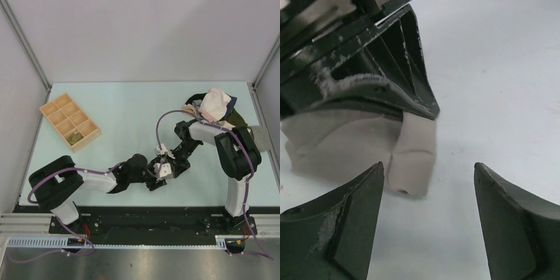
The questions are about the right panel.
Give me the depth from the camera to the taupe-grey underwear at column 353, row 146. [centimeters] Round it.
20 centimeters
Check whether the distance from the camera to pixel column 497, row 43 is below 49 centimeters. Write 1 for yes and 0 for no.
1
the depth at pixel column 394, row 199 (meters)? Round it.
0.19 meters
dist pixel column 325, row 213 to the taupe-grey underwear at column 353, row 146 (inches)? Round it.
5 inches
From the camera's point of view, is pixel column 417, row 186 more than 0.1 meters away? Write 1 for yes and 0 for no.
1
